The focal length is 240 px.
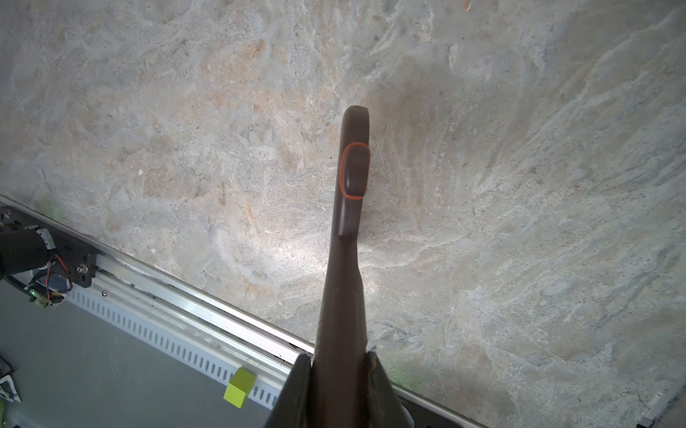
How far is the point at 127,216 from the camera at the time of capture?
372 mm

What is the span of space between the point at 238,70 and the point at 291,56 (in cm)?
7.0

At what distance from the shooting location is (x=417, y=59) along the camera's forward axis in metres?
0.25

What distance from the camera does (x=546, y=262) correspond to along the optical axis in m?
0.26

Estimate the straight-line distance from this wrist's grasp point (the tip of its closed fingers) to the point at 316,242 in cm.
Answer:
22.2

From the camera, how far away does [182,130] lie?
32.4 centimetres

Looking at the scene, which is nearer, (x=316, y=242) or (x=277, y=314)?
(x=316, y=242)

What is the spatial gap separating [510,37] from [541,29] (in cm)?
2.4

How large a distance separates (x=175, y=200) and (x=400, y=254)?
32.1cm

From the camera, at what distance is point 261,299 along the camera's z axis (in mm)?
347

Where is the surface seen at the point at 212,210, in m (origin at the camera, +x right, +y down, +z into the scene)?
(-0.166, -0.027, 0.337)

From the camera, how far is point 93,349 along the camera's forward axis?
43.9 centimetres

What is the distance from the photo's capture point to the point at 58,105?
360 millimetres

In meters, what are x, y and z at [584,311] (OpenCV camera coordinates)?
(0.275, 0.080, 0.259)

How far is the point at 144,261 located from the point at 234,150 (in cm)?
23.1

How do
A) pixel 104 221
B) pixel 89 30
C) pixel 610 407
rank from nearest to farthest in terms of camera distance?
pixel 610 407 → pixel 89 30 → pixel 104 221

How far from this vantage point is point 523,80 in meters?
0.23

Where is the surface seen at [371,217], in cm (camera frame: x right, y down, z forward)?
(4.9, -1.6, 29.1)

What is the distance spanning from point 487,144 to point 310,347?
12.59 inches

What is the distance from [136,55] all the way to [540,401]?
652 millimetres

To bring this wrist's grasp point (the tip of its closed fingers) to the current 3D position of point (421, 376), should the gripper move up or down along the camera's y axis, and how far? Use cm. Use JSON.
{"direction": "down", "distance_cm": 12.6}

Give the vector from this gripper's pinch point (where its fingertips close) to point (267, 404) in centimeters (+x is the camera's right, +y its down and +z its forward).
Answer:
(-9.6, 20.0, 27.9)

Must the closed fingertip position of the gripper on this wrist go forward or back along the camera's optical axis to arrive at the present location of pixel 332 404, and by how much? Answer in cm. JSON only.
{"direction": "back", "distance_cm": 2.4}

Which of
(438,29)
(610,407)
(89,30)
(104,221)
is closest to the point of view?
(438,29)

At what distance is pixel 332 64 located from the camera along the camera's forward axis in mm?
269

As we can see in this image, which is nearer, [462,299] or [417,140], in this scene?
[417,140]
